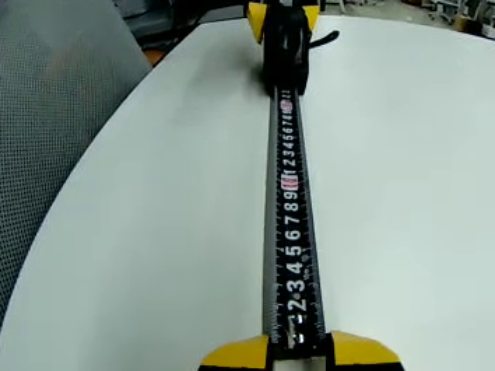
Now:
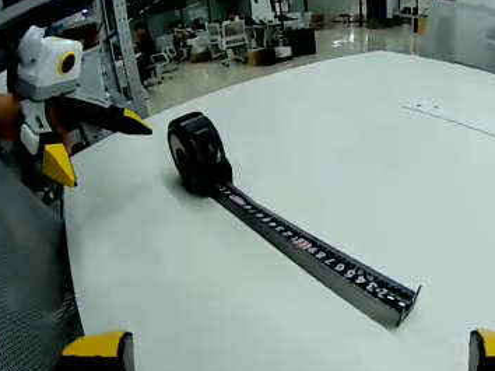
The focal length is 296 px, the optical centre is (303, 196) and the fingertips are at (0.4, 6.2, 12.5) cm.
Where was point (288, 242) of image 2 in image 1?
[277, 172]
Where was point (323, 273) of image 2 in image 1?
[269, 228]
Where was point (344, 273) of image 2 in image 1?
[287, 246]
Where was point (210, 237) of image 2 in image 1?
[234, 130]
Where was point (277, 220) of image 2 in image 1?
[297, 144]
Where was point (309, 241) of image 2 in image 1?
[299, 184]
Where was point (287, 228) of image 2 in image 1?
[295, 157]
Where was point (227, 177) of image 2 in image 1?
[298, 83]
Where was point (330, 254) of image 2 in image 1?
[301, 212]
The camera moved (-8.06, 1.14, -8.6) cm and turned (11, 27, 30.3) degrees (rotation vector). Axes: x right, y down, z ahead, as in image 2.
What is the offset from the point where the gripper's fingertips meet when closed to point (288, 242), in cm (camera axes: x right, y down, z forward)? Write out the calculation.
Match in image 1: (277, 172)
Lens distortion: small
Corrected for the turn = (277, 172) rotated by (-11, -27, -30.3) degrees = (130, 289)
Shift in x = 130 - 288 = -158 px
Pixels from centre = 130 - 303 = -173 px
Depth = (focal length × move right - pixels from centre × move ahead) / shift = (296 × (-8.06) - (-173) × (-8.6)) / (-158) = (-2385.76 - 1487.8) / (-158) = -3873.56 / (-158) = 24.5 cm
Right of the camera = (x - centre x) × depth / focal length = (288 - 303) × 24.5 / 296 = -1.2 cm
Down from the camera = (y - centre y) × depth / focal length = (242 - 196) × 24.5 / 296 = 3.8 cm
Offset = (right, down, depth) - fingertips = (-1.2, 3.8, 24.5) - (0.4, 6.2, 12.5) = (-1.6, -2.4, 12.0) cm
Would the fingertips close on that exact spot? no
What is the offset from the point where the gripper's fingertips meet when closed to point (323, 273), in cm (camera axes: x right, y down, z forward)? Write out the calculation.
Match in image 1: (269, 228)
Lens distortion: small
Corrected for the turn = (269, 228) rotated by (-11, -27, -30.3) degrees = (153, 355)
Shift in x = 153 - 323 = -170 px
Pixels from centre = 153 - 303 = -150 px
Depth = (focal length × move right - pixels from centre × move ahead) / shift = (296 × (-8.06) - (-150) × (-8.6)) / (-170) = (-2385.76 - 1290) / (-170) = -3675.76 / (-170) = 21.6 cm
Right of the camera = (x - centre x) × depth / focal length = (323 - 303) × 21.6 / 296 = 1.5 cm
Down from the camera = (y - centre y) × depth / focal length = (273 - 196) × 21.6 / 296 = 5.6 cm
Offset = (right, down, depth) - fingertips = (1.5, 5.6, 21.6) - (0.4, 6.2, 12.5) = (1.1, -0.6, 9.1) cm
Would the fingertips close on that exact spot? no
